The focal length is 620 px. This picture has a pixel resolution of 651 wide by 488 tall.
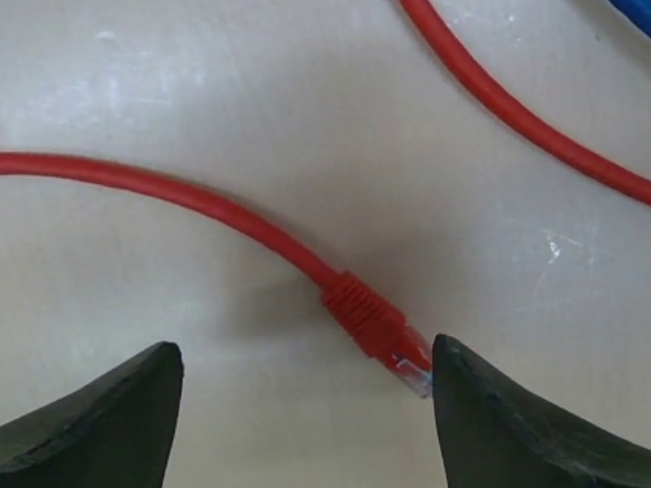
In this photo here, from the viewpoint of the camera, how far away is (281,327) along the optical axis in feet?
0.60

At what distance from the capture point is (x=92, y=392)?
106 millimetres

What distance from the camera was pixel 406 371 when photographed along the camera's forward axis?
17.8cm

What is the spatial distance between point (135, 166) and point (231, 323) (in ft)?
0.17

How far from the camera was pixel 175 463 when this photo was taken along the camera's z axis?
19.5 cm

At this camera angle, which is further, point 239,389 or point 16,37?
point 239,389

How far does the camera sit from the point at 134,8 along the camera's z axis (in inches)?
6.37

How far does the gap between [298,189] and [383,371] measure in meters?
0.06

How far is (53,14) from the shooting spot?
16.3 centimetres

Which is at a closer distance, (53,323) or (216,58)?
(216,58)

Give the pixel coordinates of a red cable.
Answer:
[64,171]

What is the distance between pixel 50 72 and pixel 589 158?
147 millimetres

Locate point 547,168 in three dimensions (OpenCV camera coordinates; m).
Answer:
(0.061, -0.021, 0.168)

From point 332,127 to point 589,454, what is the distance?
11.3 centimetres

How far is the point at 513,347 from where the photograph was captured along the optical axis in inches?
7.15

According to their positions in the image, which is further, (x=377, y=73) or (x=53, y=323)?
(x=53, y=323)

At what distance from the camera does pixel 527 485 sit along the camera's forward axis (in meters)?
0.08

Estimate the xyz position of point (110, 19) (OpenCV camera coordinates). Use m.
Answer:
(-0.056, -0.059, 0.163)
